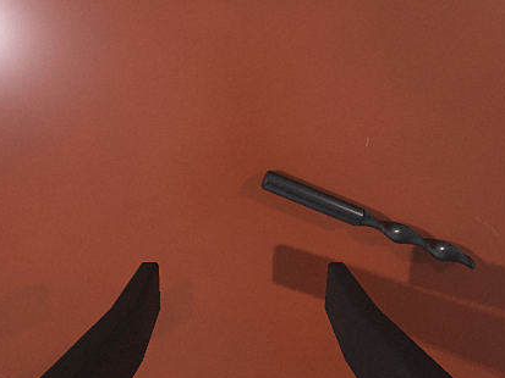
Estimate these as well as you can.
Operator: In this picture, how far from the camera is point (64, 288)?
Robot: 14.5 centimeters.
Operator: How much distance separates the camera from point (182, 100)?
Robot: 12.4 centimeters.
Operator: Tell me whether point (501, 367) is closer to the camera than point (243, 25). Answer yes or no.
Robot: No.
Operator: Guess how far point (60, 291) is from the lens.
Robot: 14.6 centimeters.
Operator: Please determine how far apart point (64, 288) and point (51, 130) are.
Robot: 6.5 centimeters.
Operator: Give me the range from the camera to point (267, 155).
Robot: 13.1 centimeters.
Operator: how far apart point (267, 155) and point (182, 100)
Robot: 3.7 centimeters.
